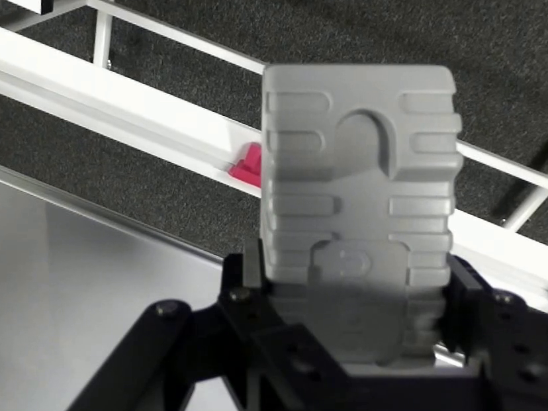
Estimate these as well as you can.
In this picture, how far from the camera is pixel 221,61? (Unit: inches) roughly 52.5 in
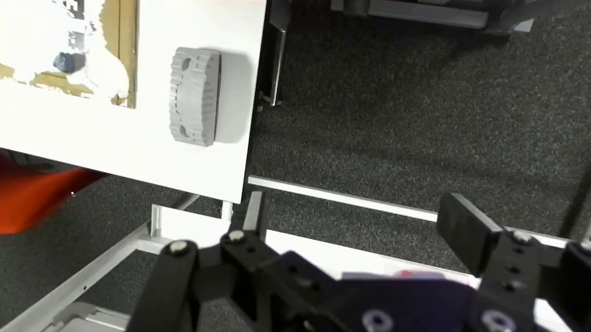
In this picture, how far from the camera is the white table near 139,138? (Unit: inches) roughly 20.8 in
